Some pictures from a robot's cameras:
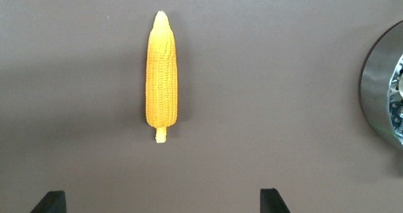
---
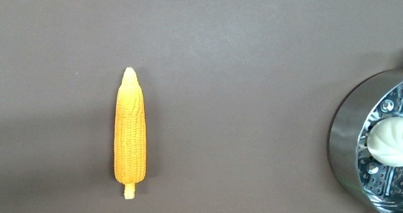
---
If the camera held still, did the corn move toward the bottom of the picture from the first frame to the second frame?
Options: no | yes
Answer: yes
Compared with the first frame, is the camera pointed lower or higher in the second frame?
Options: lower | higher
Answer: higher
